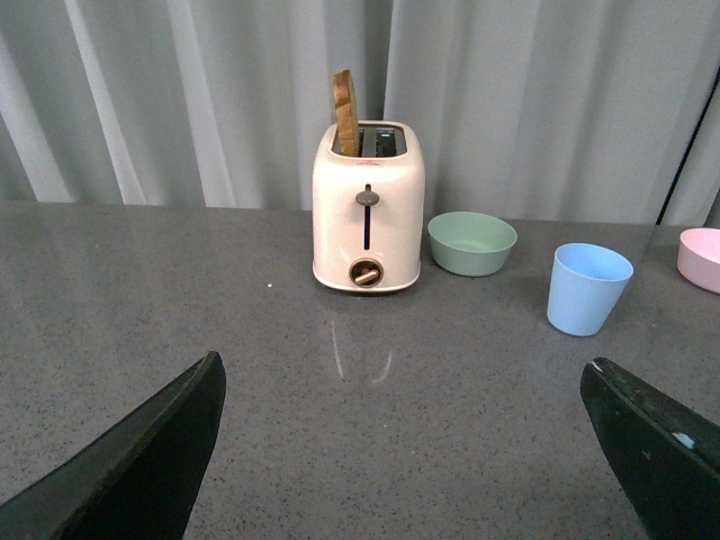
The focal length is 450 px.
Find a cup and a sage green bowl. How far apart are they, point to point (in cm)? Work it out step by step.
Cup: pixel (581, 286), depth ≈ 45.9 cm
Sage green bowl: pixel (470, 242), depth ≈ 67.0 cm
Difference in the image plane ≈ 8.7 cm
Depth difference = 67.0 - 45.9 = 21.1 cm
Total distance = √(difference in the image plane² + depth difference²) = √(8.7² + 21.1²) = 22.8 cm
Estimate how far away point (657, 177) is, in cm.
69.9
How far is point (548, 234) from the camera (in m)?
0.718
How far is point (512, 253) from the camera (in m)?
0.658
